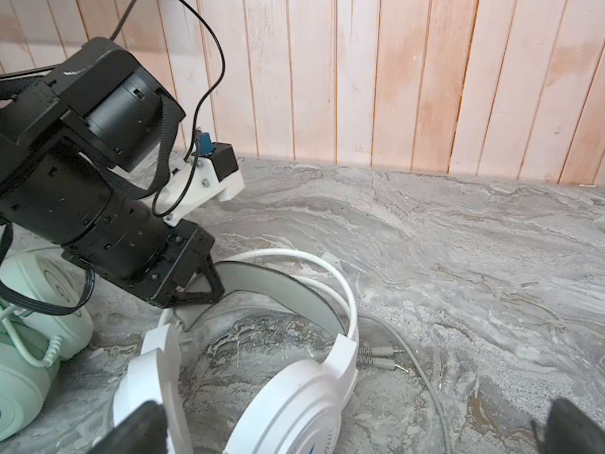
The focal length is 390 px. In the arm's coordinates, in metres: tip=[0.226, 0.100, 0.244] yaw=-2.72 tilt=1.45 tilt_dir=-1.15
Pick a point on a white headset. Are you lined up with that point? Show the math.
White headset: pixel (288, 436)
Spot straight below the gripper: below the picture
Offset right in the picture: about -0.035 m
Offset up in the picture: about 0.065 m
Picture right, in the arm's axes = (cos(yaw), sin(yaw)) = (cos(-2.72), sin(-2.72)) = (-0.912, -0.409)
Picture up, in the arm's axes = (-sin(yaw), cos(yaw)) = (0.409, -0.912)
Move = offset right * picture right + offset up * picture up = -0.035 * (-0.912, -0.409) + 0.065 * (0.409, -0.912) = (0.059, -0.045) m
New position = tip + move = (0.226, 0.100) + (0.059, -0.045) = (0.285, 0.055) m
Distance to move = sqrt(0.059^2 + (-0.045)^2) = 0.074 m
Lined up (within 0.02 m)? 0.074 >= 0.02, so no
